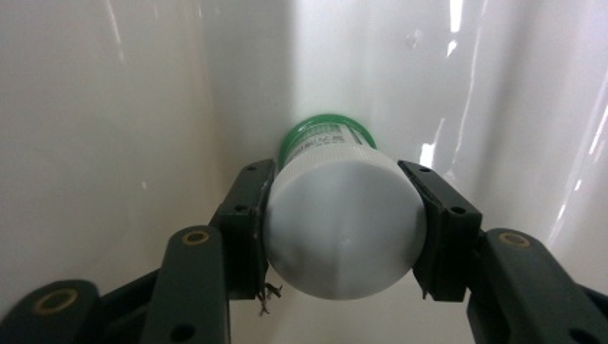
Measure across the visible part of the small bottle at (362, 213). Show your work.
Actual size ≈ 3.9 cm
Edge pixels: (271, 192), (425, 229)
Size in pixels = √((425 - 271)² + (229 - 192)²) = 158 px
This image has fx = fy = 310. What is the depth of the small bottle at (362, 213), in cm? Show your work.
Depth = focal length × actual size / size in pixels = 310 × 3.9 / 158 = 7.7 cm
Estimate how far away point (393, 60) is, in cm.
11.4
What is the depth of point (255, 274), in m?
0.077
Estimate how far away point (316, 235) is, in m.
0.076
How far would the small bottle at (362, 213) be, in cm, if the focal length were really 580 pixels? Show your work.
Depth = focal length × actual size / size in pixels = 580 × 3.9 / 158 = 14.3 cm
